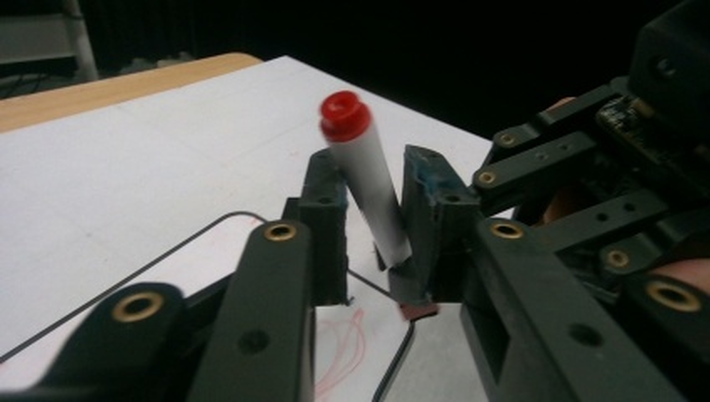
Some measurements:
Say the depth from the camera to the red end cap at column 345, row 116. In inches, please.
3.5 inches.

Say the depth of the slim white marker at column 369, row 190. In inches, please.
4.0 inches.

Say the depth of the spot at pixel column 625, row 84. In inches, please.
6.2 inches.

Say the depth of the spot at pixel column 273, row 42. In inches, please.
48.7 inches.

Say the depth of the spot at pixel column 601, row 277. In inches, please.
4.4 inches.

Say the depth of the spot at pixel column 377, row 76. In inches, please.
40.8 inches.

